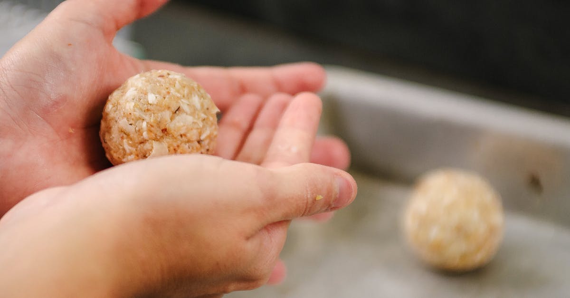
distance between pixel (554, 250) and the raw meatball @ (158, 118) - 9 in.
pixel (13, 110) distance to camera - 10 in.
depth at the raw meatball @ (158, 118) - 10 in.
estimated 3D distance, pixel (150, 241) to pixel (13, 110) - 3 in.
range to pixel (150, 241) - 9 in.
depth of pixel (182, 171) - 9 in.
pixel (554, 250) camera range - 15 in.
